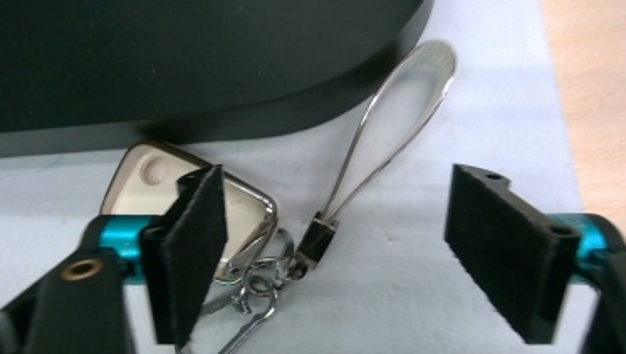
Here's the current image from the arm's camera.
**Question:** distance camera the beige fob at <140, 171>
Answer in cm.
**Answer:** 14.1 cm

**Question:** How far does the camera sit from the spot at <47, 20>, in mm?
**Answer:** 180 mm

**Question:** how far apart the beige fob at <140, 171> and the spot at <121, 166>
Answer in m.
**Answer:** 0.007 m

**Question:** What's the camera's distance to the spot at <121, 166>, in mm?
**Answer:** 139 mm

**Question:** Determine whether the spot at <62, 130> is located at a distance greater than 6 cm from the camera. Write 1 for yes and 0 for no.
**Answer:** 1

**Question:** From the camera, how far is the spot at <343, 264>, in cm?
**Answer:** 13.4 cm

